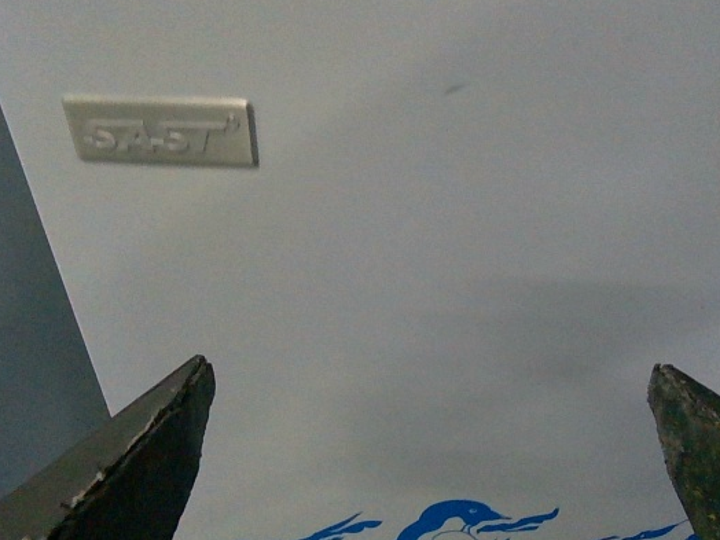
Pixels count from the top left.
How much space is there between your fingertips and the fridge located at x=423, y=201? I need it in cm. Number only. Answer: 12.4
